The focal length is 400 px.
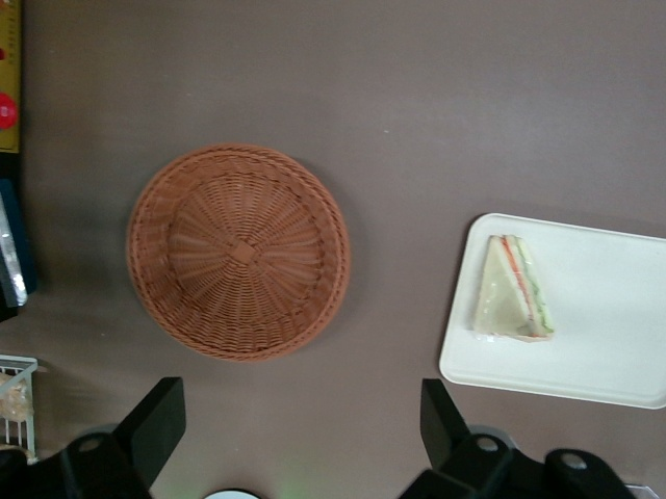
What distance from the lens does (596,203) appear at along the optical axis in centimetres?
56.2

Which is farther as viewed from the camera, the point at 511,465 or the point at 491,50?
the point at 491,50

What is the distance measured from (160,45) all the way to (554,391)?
2.483 feet

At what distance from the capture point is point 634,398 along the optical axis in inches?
24.87

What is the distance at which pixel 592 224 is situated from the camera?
0.57 m

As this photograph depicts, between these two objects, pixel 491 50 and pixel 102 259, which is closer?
pixel 491 50

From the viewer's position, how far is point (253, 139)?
21.46 inches

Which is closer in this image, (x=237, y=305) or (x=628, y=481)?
(x=237, y=305)

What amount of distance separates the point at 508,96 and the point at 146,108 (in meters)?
0.48

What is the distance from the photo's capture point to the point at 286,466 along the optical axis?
0.67m

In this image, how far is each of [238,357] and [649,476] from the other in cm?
69.5

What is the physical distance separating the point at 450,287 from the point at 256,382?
0.33m

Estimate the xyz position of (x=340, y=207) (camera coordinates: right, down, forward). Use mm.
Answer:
(7, -67, 566)

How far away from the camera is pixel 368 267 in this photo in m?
0.59

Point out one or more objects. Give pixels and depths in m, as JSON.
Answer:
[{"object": "sandwich", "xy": [510, 303], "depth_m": 0.591}, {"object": "tray", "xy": [594, 322], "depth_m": 0.602}, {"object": "basket", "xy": [240, 254], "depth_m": 0.569}]

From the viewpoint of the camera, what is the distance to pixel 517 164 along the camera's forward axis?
55.1cm

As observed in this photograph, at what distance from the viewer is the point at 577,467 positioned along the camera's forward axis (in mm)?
92

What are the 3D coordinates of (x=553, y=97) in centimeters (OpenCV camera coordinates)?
(28.8, -20.9, 53.1)
